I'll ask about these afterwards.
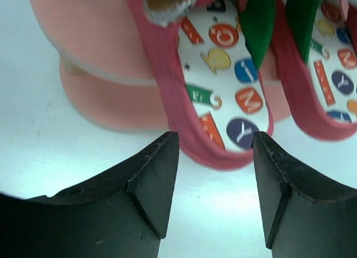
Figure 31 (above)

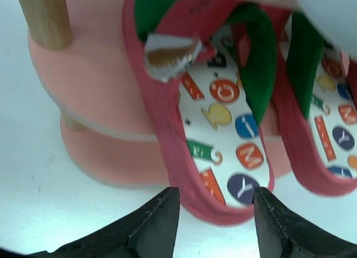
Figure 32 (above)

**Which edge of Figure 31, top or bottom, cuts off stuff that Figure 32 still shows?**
top

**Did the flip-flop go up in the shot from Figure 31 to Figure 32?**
no

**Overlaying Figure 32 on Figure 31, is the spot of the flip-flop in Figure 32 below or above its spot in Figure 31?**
below

